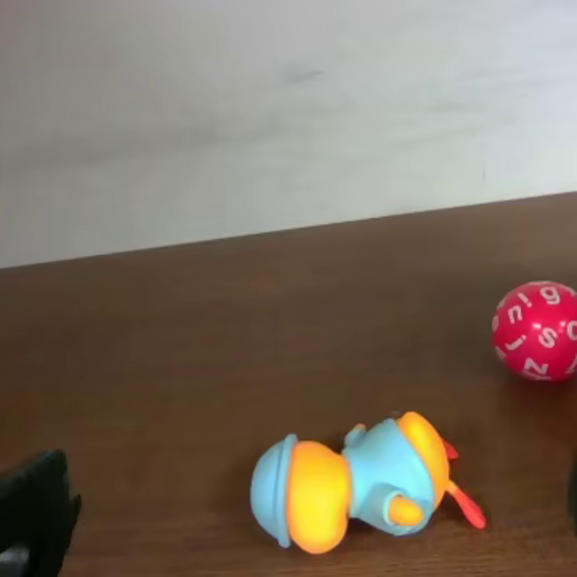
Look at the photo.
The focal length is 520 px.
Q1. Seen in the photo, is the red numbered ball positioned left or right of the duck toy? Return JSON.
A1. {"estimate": "right"}

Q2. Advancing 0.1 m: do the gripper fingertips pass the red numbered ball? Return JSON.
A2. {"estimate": false}

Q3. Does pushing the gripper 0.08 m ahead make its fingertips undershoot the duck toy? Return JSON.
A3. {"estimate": true}

